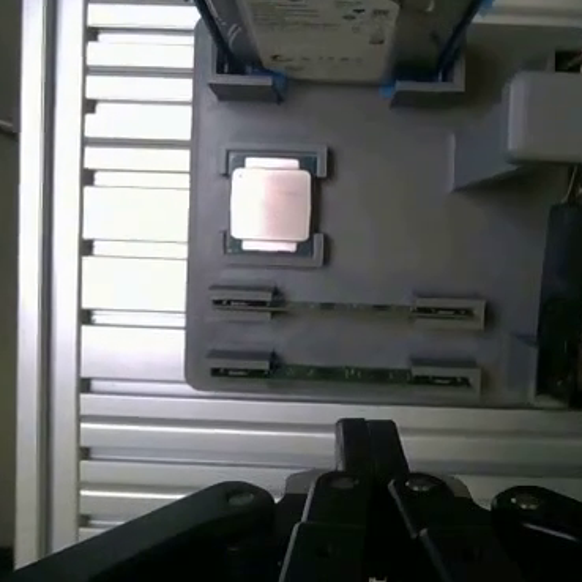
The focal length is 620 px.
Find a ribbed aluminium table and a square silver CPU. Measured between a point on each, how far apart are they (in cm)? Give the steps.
Ribbed aluminium table: pixel (128, 117), depth ≈ 35.0 cm
Square silver CPU: pixel (272, 204), depth ≈ 32.7 cm
Gap in the image plane ≈ 9.7 cm
Depth gap = 35.0 − 32.7 = 2.3 cm
Distance = √(gap in the image plane² + depth gap²) = √(9.7² + 2.3²) = 10.0 cm
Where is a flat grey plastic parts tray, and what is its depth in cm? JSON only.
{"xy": [363, 182], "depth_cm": 33.9}
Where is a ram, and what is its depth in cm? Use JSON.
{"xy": [346, 374], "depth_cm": 34.4}
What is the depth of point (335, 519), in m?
0.096
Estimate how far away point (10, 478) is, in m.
1.216
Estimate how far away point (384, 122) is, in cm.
33.7
